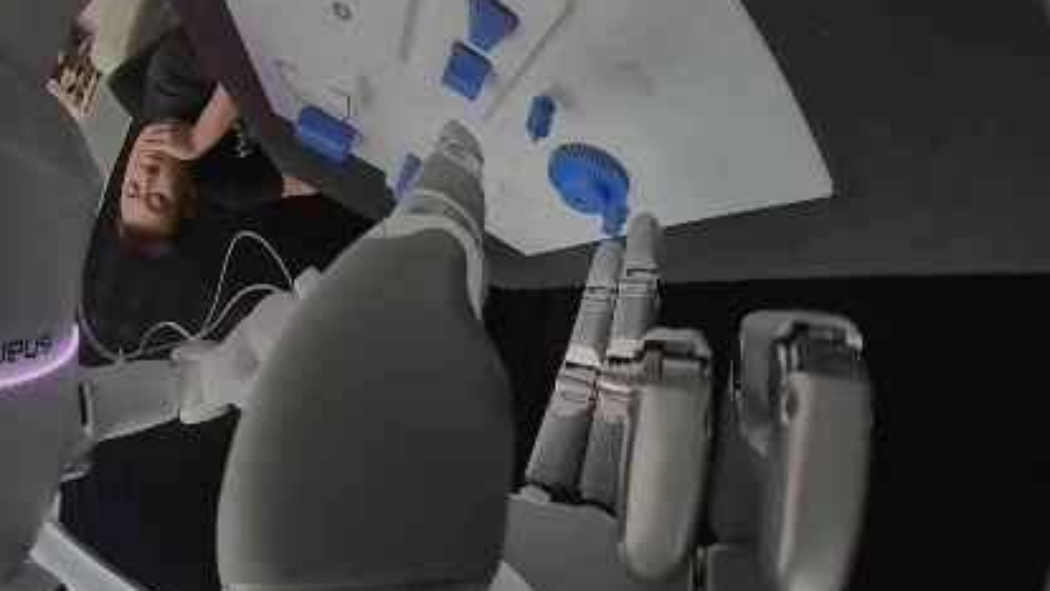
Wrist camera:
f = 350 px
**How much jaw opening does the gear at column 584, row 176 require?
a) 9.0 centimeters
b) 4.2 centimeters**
b)

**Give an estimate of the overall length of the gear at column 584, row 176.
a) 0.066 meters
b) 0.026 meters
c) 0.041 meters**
a)

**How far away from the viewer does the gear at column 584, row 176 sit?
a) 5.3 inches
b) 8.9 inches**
b)

